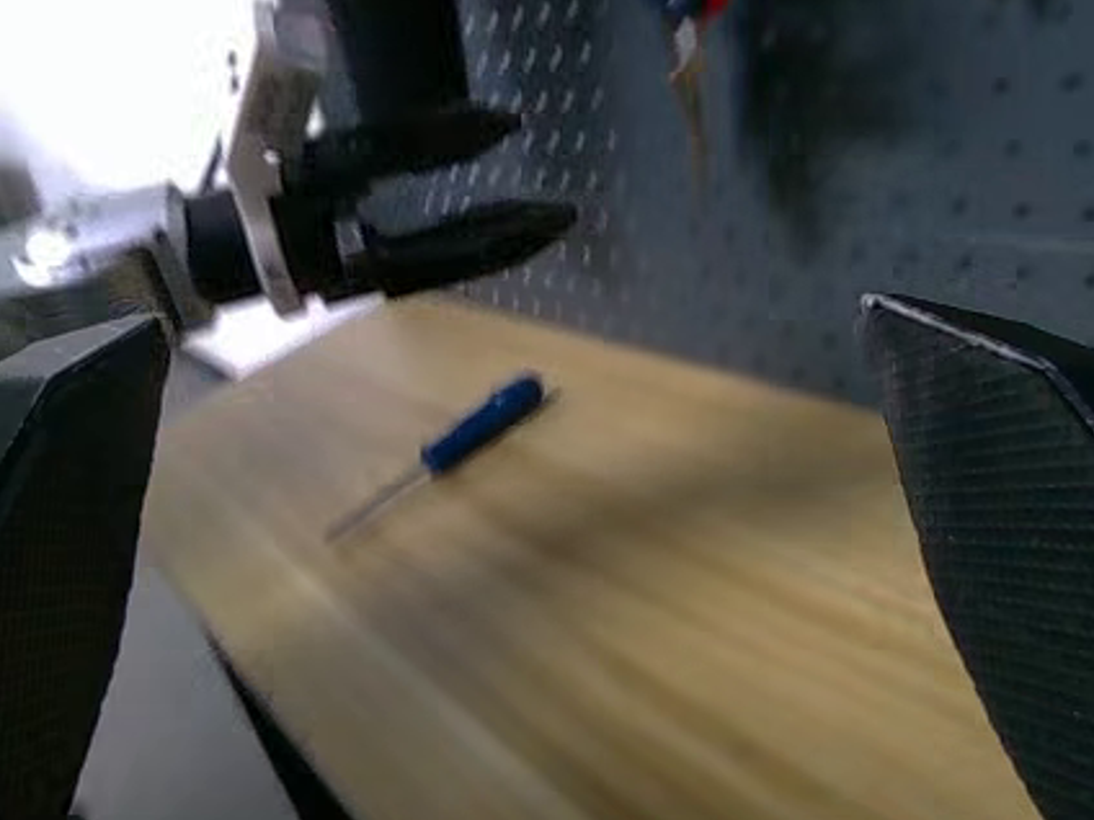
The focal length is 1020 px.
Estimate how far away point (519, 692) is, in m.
0.384
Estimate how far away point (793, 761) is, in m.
0.314
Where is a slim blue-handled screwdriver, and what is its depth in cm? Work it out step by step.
Pixel: (522, 395)
Edge pixels: (326, 536), (541, 384)
Size in the image = sqrt((541 - 326)**2 + (536 - 384)**2) = 263 px
Actual size ~ 14.8 cm
Depth = focal length * actual size / size in the image = 1020 * 14.8 / 263 = 57.4 cm
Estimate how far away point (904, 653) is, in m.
0.337
